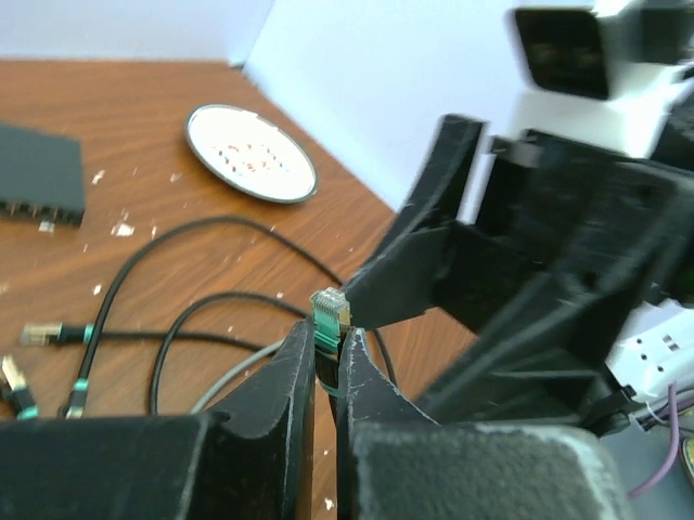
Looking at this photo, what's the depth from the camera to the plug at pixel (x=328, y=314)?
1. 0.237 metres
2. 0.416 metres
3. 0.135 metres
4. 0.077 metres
3.
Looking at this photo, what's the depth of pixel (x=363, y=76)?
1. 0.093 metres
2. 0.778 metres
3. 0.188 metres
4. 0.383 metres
2.
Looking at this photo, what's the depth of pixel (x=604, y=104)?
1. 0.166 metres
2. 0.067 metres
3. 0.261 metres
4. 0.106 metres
1.
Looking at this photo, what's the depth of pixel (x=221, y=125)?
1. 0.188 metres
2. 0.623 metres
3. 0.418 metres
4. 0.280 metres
2.
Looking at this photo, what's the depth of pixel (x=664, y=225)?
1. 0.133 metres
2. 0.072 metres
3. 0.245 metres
1.
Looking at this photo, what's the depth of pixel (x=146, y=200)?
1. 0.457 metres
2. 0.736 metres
1.
